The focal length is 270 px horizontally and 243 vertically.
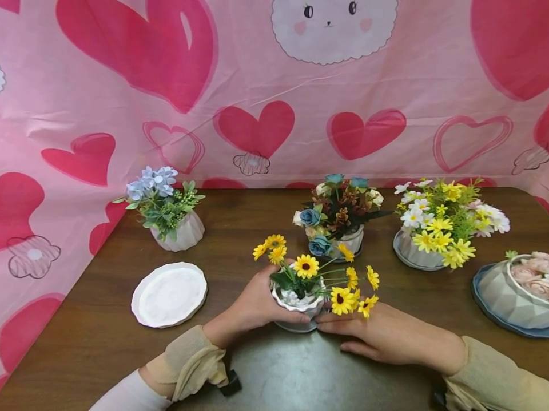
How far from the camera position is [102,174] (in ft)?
1.991

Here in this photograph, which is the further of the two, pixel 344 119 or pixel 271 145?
pixel 271 145

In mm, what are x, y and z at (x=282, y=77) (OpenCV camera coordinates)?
(13, -238, 442)

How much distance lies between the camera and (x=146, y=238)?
630 millimetres

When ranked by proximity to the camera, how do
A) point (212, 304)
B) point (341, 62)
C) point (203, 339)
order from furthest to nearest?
1. point (212, 304)
2. point (341, 62)
3. point (203, 339)

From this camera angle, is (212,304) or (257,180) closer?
(212,304)

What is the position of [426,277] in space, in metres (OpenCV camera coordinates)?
(0.285, 0.150, 0.490)

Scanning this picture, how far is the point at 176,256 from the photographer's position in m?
0.577

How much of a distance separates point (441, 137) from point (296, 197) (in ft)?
1.148

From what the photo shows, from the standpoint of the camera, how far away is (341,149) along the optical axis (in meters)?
0.570

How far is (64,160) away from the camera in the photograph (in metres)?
0.529

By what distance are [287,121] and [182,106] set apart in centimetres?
20.2

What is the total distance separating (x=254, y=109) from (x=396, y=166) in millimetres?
350

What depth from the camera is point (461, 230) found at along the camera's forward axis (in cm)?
39.3

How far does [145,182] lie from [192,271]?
0.210 m

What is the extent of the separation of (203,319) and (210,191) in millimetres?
370

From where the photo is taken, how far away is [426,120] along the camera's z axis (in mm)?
505

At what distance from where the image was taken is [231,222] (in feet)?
2.106

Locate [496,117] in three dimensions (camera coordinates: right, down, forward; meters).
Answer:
(0.425, -0.187, 0.493)

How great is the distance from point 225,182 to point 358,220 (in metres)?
0.374

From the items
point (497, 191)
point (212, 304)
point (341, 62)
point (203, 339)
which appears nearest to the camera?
point (203, 339)

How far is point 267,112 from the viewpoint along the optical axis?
19.76 inches

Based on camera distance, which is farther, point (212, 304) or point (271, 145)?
point (271, 145)
